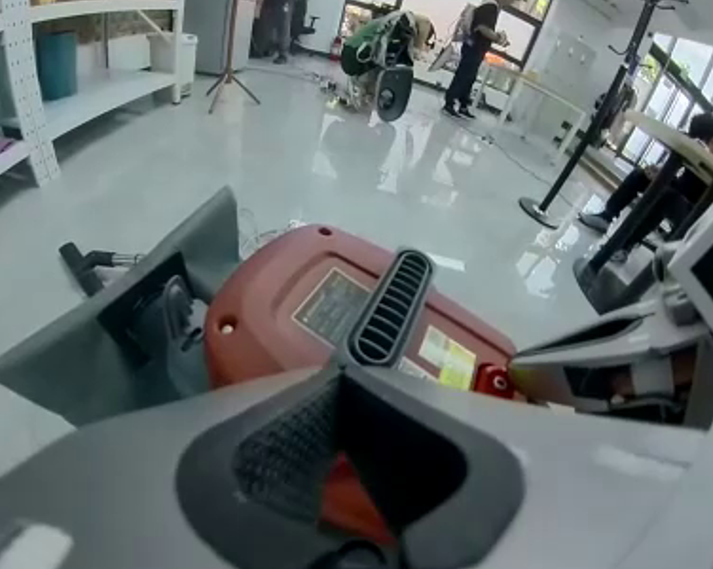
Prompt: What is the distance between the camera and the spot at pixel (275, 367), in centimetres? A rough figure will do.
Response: Maybe 16 centimetres.

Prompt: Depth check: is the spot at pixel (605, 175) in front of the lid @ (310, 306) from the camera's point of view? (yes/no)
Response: no

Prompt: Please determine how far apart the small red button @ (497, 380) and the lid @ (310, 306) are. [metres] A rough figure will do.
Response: Estimated: 0.14 metres.

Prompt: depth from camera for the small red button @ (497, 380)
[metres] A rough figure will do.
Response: It's about 0.20 metres away.

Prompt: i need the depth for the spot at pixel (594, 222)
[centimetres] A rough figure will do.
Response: 169 centimetres.

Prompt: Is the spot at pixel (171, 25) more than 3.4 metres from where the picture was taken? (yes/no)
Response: no

